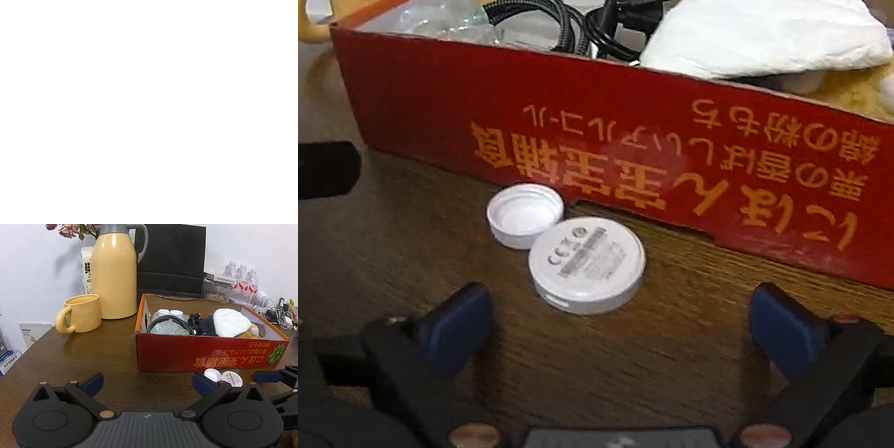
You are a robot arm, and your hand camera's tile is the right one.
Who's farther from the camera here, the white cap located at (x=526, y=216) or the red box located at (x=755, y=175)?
The white cap, I'd say.

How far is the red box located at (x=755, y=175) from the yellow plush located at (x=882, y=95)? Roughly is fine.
My estimate is 3 in.

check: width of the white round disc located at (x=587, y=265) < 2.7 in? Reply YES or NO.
YES

